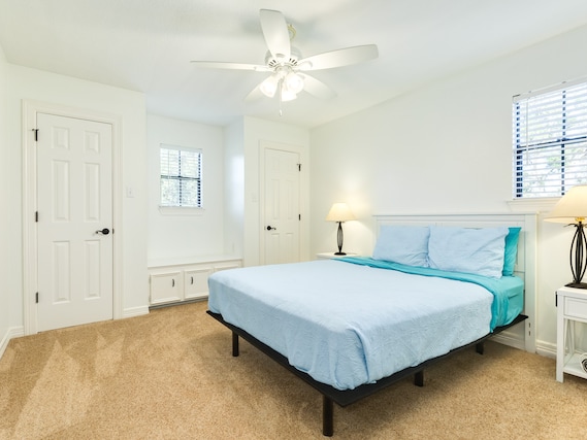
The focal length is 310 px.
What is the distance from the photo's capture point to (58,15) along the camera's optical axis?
209cm

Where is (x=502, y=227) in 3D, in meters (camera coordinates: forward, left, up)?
(2.70, -1.76, -0.06)

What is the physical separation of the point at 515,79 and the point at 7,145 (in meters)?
4.47

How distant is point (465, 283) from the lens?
222 centimetres

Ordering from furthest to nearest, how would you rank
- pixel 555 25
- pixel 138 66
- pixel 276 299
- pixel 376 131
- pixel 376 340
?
pixel 376 131
pixel 138 66
pixel 555 25
pixel 276 299
pixel 376 340

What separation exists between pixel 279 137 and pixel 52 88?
8.87 ft

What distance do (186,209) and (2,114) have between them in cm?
223

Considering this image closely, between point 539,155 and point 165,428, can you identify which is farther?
point 539,155

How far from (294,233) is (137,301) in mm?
2336

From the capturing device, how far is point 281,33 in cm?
187

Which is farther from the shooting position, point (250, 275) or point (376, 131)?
point (376, 131)

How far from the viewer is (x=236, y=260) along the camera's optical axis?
13.9ft

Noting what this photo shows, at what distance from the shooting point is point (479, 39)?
2.49 meters

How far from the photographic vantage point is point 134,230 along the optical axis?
335 cm

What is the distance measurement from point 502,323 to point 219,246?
143 inches

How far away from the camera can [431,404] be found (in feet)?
5.98

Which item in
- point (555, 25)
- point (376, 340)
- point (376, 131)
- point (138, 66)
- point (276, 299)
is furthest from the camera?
point (376, 131)

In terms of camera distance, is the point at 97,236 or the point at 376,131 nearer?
the point at 97,236

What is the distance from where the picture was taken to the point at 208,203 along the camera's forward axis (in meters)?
4.65

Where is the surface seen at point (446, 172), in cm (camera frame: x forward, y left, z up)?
(320, -153, 48)

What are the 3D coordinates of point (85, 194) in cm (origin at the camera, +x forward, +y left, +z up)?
(306, 213, 26)

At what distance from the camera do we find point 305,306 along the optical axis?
1.67m

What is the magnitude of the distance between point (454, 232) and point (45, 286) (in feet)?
12.6
